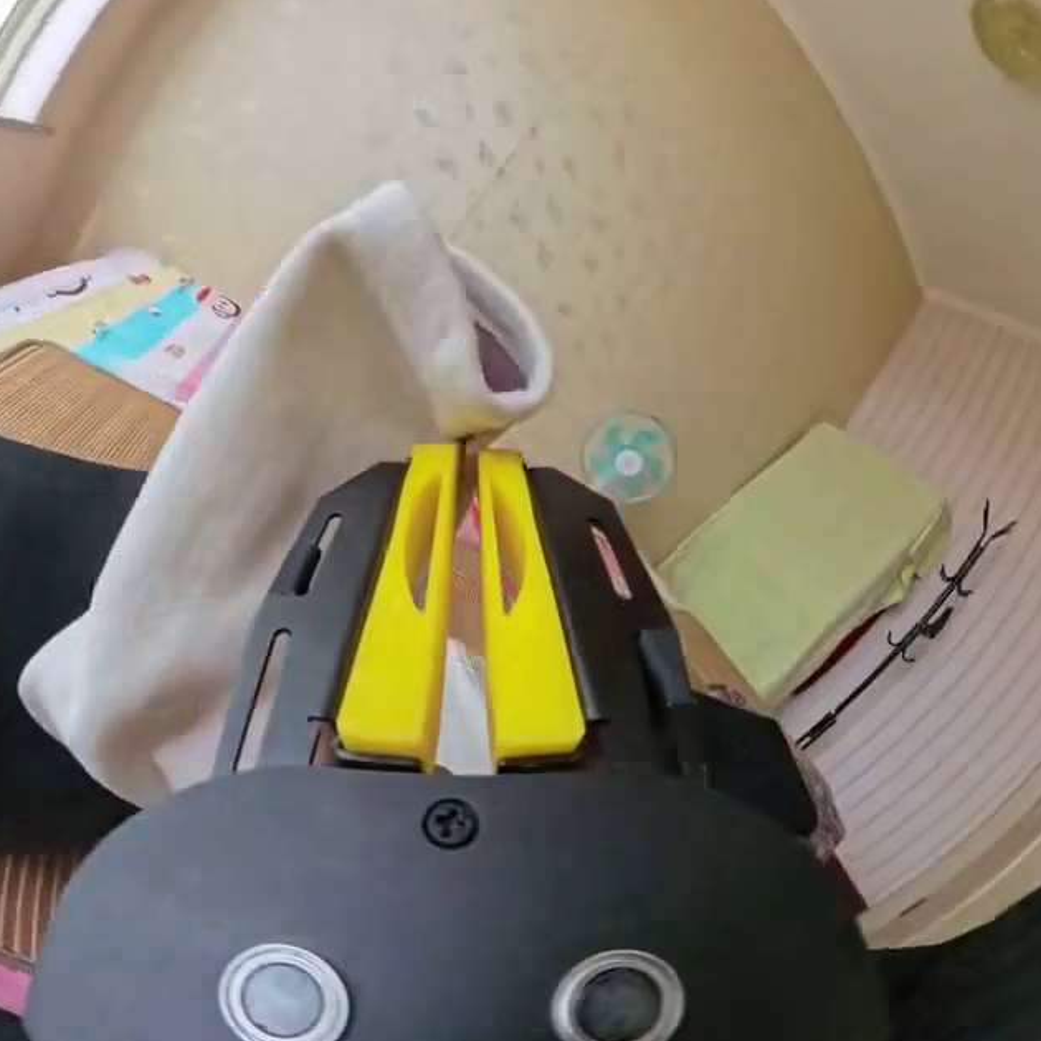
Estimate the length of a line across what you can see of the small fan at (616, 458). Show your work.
True size ≈ 34.9 cm
Edges: (584, 458), (674, 458)
Apparent size = 674 - 584 = 90 px
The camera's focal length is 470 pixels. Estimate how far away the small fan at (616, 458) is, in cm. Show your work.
Depth = focal length * true size / apparent size = 470 * 34.9 / 90 = 182.3 cm
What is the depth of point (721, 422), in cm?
204.4
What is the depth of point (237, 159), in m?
1.10
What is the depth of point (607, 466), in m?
1.75
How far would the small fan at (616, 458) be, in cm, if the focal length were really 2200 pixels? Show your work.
Depth = focal length * true size / apparent size = 2200 * 34.9 / 90 = 853.1 cm
